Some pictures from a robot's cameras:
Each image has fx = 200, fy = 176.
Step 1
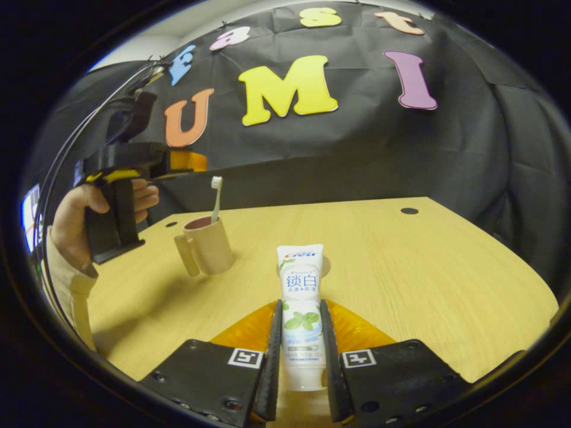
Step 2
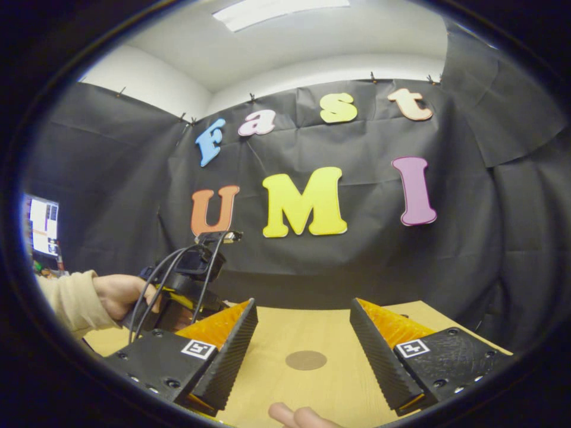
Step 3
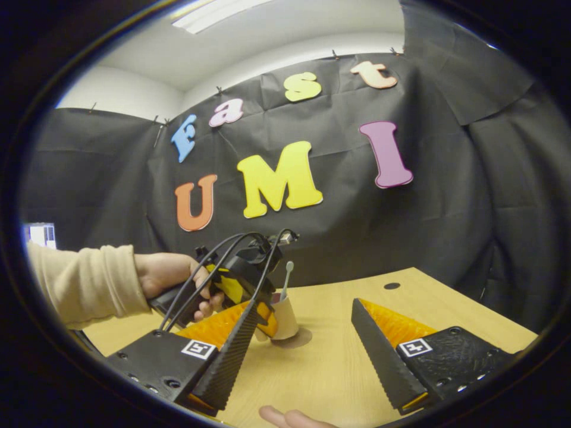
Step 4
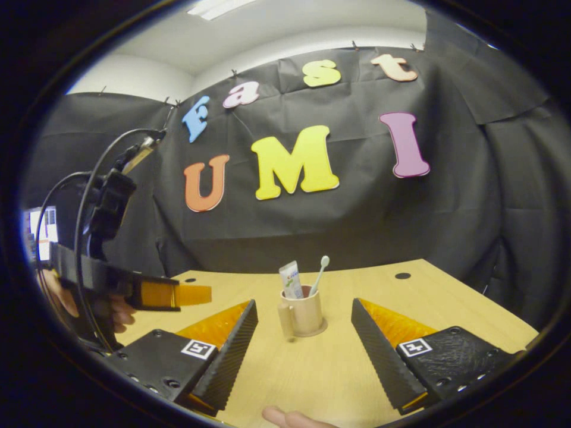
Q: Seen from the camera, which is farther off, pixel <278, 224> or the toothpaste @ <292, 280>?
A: Pixel <278, 224>.
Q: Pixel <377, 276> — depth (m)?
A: 0.53 metres.
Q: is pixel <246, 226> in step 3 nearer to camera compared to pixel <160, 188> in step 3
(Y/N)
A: Y.
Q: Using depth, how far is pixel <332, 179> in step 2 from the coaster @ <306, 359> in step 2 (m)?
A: 0.71 metres.
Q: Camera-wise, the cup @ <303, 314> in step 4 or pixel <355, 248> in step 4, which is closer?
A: The cup @ <303, 314> in step 4.
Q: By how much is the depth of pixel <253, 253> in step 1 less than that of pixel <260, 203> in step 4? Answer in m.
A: 0.39 metres.
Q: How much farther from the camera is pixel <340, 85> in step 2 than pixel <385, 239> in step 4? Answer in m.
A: 0.27 metres.
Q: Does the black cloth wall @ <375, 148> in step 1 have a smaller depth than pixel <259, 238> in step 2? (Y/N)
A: Y.
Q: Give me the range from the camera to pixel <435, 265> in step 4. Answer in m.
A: 0.53 metres.
